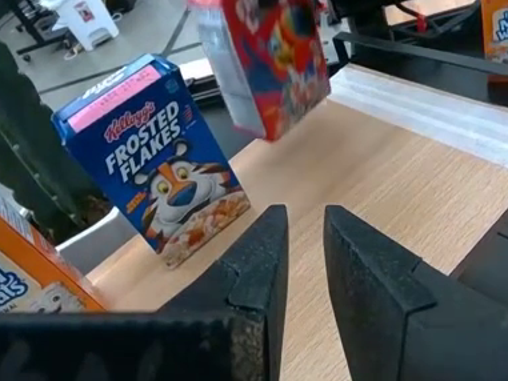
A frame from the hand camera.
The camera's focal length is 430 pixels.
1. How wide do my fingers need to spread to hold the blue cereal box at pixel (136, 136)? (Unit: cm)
7.1 centimeters
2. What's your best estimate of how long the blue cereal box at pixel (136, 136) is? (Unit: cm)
12.4 centimeters
